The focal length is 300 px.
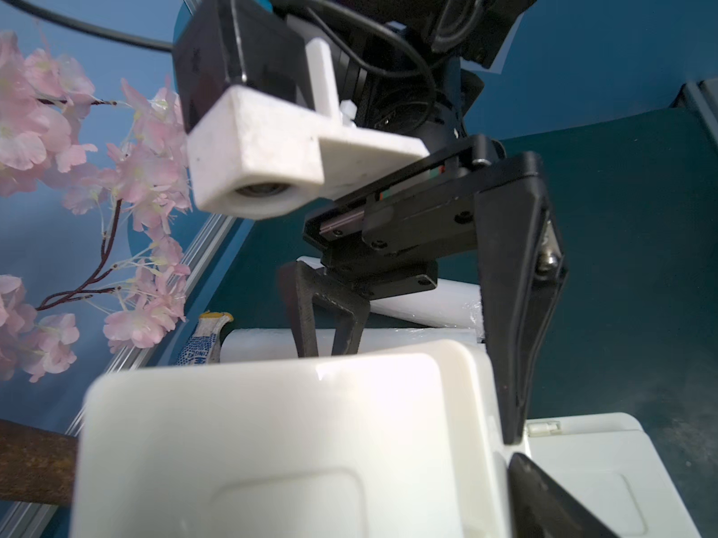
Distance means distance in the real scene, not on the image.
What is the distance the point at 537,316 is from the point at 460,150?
0.224 feet

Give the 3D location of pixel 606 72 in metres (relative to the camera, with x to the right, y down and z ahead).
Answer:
(0.355, -0.264, 0.463)

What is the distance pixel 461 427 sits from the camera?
69mm

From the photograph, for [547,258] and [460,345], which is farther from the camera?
[547,258]

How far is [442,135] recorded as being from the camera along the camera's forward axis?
0.499ft

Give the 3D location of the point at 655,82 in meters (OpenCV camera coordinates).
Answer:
(0.420, -0.247, 0.458)

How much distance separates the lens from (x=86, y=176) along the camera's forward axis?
0.743ft

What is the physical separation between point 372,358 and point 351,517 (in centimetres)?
2.7

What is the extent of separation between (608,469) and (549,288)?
0.142 m

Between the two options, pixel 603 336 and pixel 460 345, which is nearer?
pixel 460 345

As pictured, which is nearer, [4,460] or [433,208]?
[433,208]

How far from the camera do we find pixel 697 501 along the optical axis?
0.719ft

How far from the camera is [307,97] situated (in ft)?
0.287

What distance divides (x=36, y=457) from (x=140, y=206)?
0.664 feet

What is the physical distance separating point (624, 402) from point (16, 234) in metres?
0.612

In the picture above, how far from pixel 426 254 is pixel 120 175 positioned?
0.198m

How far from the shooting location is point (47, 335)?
23.5 centimetres

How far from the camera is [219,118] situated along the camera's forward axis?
7.1 centimetres

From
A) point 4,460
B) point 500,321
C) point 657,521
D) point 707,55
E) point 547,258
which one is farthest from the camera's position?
point 707,55

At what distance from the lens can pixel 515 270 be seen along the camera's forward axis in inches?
3.78

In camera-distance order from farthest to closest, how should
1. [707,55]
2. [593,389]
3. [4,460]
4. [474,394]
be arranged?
[707,55], [593,389], [4,460], [474,394]

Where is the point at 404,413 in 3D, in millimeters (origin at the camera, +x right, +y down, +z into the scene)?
(10, 29, 63)

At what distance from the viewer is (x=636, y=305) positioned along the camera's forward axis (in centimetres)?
31.2
